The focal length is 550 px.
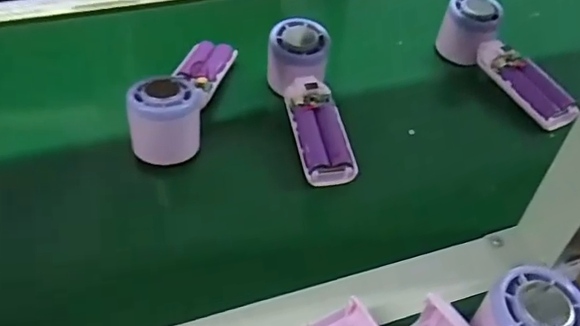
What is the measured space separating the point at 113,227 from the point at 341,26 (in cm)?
38.3

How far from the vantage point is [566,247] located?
39.2 centimetres

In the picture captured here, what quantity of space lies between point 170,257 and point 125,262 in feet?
0.167

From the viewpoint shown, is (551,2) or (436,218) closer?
(436,218)

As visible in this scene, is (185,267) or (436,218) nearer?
(436,218)

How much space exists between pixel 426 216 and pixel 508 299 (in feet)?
0.780

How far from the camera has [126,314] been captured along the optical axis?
620 mm

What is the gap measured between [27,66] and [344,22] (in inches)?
19.16

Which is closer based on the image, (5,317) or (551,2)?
(5,317)

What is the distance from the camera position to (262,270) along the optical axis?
0.649 meters

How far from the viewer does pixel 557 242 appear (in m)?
0.388

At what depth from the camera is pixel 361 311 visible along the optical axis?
0.333 meters

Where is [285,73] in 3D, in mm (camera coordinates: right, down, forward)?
(-4, -82, 508)

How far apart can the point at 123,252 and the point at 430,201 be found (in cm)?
34.5

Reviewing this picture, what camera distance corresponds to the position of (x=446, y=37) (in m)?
0.572

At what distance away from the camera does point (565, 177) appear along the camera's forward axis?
0.364m

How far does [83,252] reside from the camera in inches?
24.07

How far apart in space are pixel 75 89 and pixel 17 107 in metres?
0.092

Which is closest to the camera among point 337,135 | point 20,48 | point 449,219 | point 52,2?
point 337,135

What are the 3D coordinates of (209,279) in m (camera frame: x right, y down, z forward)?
(-0.094, 0.137, 0.646)

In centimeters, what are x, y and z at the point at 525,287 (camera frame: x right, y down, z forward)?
(13.7, 7.2, 32.1)

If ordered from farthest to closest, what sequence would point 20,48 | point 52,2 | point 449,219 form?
point 20,48 → point 52,2 → point 449,219

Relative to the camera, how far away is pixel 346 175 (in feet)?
1.475
